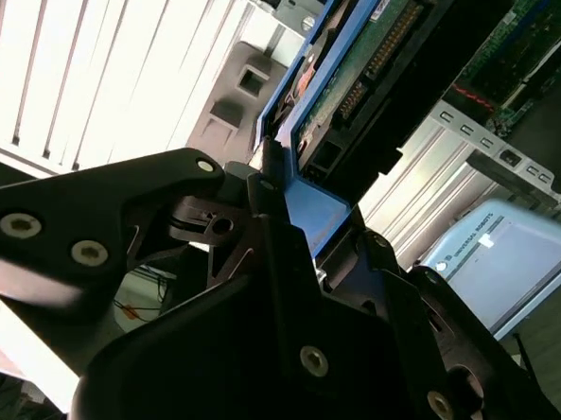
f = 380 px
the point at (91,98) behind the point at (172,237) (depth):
355 millimetres.
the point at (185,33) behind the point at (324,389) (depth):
357 millimetres.
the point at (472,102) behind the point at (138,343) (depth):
240 millimetres.
